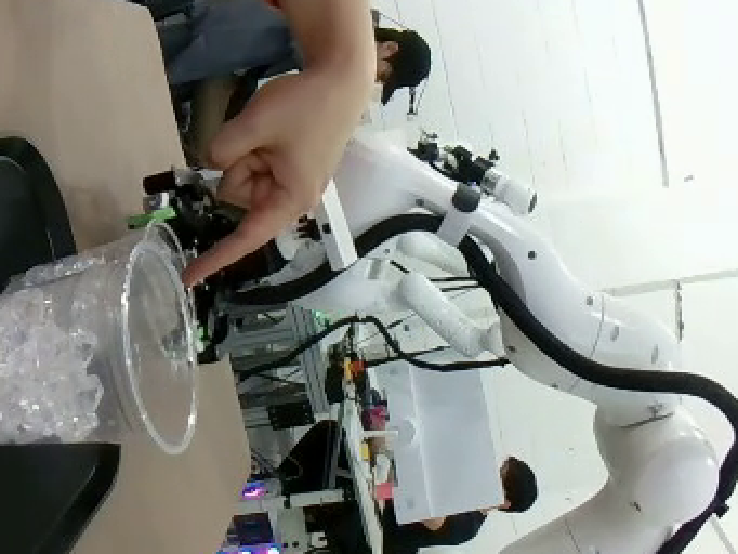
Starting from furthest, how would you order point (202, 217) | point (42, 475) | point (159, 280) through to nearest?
point (202, 217) → point (42, 475) → point (159, 280)

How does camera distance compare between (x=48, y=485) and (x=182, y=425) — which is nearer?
(x=182, y=425)

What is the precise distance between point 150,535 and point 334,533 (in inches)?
101.55

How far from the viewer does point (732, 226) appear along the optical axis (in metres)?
3.713

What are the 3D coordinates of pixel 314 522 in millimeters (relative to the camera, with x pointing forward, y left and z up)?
(3098, 220, -1011)

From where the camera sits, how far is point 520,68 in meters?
3.756

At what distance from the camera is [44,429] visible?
305mm

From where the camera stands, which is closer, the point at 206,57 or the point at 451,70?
the point at 206,57

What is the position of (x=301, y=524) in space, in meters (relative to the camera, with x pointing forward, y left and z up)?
(2.929, 0.260, -0.965)

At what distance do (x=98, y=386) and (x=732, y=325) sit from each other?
4.080 m

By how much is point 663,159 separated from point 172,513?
3547 millimetres

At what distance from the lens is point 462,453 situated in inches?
100.35

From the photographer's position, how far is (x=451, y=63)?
3810 mm

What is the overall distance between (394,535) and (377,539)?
1.537ft

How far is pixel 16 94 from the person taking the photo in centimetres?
51.9

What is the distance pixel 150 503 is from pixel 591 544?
468 millimetres

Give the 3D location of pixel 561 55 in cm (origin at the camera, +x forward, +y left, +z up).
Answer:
(370.7, -95.0, 111.6)

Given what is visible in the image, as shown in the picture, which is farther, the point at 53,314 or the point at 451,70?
the point at 451,70

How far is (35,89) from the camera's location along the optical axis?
55.0cm

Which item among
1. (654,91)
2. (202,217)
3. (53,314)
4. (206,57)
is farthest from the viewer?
(654,91)

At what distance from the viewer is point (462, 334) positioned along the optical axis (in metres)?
2.533

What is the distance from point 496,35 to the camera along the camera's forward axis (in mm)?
3748

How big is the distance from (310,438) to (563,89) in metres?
2.093
